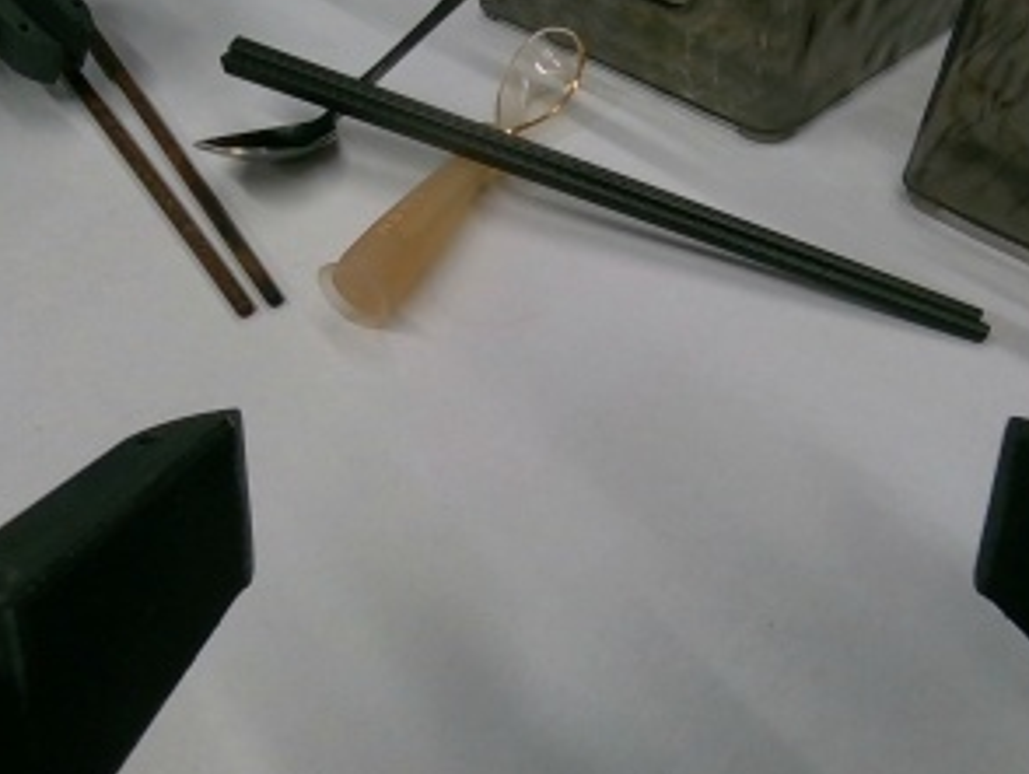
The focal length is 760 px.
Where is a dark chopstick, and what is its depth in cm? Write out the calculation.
Location: (260, 64)
Opposite edges: (229, 52), (990, 328)
Apparent size = √((990 − 229)² + (328 − 52)²) = 810 px
True size ≈ 23.2 cm
Distance = focal length × true size ÷ apparent size = 760 × 23.2 ÷ 810 = 21.8 cm
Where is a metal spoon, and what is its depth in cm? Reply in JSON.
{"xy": [285, 141], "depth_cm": 24.1}
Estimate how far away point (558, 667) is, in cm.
13.9
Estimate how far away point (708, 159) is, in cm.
23.1
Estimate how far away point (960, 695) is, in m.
0.129
